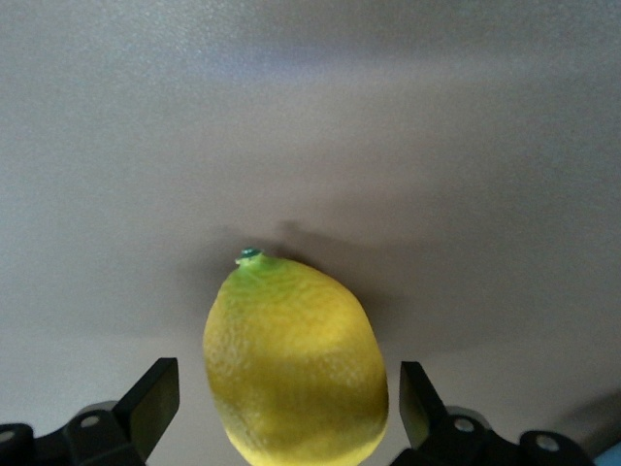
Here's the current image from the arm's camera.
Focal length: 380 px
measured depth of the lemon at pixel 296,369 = 111 millimeters
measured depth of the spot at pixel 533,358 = 167 millimeters
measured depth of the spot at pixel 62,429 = 103 millimeters
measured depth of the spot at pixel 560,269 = 142 millimeters
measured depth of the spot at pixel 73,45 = 117 millimeters
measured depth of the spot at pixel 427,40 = 107 millimeters
